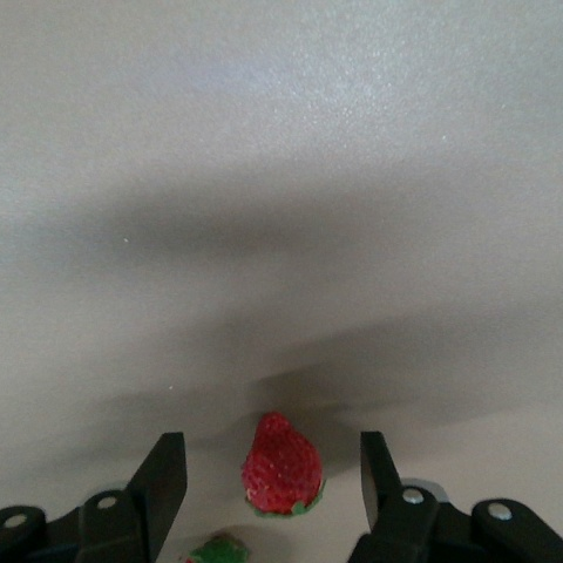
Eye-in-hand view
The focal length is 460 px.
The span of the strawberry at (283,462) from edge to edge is 29 millimeters.
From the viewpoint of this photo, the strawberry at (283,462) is 164 millimeters away.
